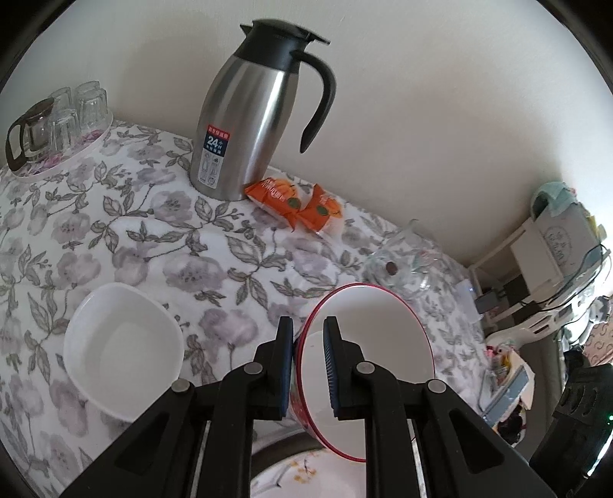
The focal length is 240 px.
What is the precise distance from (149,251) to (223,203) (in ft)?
0.457

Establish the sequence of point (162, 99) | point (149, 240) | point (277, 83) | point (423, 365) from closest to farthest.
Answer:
1. point (423, 365)
2. point (277, 83)
3. point (149, 240)
4. point (162, 99)

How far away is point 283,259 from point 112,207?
27.0 cm

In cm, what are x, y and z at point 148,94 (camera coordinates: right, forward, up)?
(-32.6, 30.8, 35.0)

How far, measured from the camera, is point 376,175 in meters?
0.466

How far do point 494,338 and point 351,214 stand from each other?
1.697 ft

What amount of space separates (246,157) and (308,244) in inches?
6.39

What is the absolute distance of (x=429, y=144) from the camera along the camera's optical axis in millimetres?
394

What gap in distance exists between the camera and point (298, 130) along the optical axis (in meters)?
0.399

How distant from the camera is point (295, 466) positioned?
6.31 inches

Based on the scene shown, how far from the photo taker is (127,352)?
0.592ft

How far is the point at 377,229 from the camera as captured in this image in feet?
1.591

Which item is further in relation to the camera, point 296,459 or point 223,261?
point 223,261

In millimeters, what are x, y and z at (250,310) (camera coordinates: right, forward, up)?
(-66, 274, -57)

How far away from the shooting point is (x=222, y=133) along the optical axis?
0.829 ft

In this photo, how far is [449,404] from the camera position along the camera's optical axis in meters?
0.055

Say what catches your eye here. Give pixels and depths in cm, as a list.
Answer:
- steel thermos jug [245,126]: 25.5 cm
- squarish white bowl [123,345]: 18.2 cm

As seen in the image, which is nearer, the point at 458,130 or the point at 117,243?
the point at 117,243
